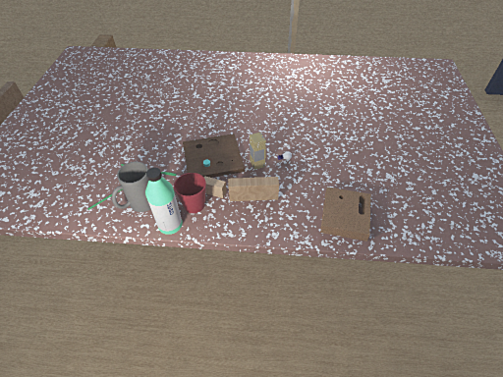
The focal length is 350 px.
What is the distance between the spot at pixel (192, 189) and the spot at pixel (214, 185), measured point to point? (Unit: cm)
6.3 cm
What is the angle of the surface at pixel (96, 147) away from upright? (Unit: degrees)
90 degrees
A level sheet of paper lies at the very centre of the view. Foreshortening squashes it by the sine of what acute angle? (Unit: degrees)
50 degrees
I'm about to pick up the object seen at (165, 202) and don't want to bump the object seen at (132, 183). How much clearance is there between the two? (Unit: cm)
4.4 cm
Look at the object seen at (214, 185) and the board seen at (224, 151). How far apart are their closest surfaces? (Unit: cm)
3.0 cm
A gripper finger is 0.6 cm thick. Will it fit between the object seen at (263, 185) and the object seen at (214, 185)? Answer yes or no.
yes
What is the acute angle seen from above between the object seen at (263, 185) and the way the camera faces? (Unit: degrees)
88 degrees
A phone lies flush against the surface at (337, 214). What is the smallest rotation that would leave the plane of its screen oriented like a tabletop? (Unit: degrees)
0 degrees
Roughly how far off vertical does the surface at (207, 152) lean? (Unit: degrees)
89 degrees
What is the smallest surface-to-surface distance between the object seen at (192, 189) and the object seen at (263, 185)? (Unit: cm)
5.7 cm
